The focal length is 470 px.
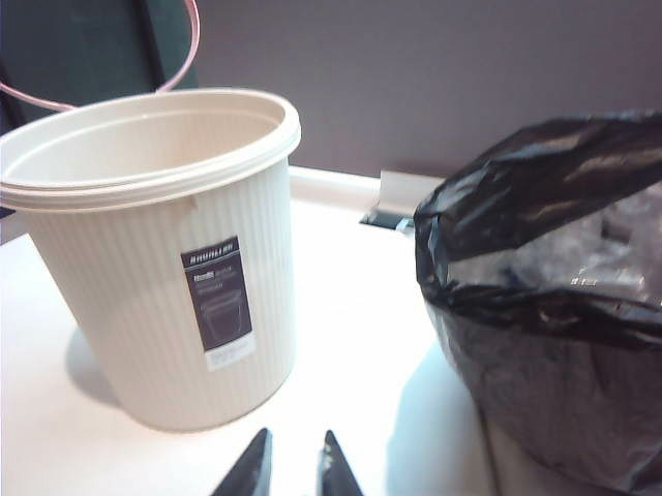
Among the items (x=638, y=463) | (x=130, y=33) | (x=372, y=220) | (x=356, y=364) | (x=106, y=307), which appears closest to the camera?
(x=638, y=463)

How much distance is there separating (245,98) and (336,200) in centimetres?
39.6

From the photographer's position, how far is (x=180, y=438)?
1.413ft

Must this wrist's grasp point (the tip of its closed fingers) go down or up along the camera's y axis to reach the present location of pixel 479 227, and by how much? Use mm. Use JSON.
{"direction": "up", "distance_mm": 47}

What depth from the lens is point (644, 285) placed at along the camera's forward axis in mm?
288

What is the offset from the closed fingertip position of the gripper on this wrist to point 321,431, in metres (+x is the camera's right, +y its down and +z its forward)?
(-0.005, 0.131, 0.332)

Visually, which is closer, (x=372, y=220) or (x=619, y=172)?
(x=619, y=172)

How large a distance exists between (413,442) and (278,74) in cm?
67.5

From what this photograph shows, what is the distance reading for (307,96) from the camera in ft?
2.777

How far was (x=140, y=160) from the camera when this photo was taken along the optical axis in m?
0.489

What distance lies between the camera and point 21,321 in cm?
59.5

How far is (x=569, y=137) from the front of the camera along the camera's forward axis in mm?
247

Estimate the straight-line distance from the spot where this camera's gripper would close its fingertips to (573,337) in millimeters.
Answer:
140

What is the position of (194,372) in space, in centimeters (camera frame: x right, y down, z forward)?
(-11.9, 10.6, 39.6)

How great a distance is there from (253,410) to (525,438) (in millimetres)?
267

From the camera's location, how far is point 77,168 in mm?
436

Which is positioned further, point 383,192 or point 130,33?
point 130,33

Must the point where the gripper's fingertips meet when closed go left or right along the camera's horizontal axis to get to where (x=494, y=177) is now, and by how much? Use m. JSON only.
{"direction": "right", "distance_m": 0.090}

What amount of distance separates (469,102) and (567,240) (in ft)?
1.595

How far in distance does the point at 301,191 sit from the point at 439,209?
0.681 meters

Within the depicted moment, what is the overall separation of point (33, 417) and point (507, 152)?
491mm

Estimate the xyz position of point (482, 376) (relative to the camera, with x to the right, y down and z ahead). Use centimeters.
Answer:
(7.7, 6.9, 24.9)

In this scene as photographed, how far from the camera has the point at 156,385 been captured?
1.325 feet

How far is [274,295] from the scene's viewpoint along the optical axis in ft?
1.345

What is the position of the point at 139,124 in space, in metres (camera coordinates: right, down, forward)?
(-0.201, -0.124, 0.481)

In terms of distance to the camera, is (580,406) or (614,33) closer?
(580,406)

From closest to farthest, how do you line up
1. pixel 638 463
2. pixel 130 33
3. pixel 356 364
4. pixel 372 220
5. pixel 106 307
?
pixel 638 463, pixel 106 307, pixel 356 364, pixel 372 220, pixel 130 33
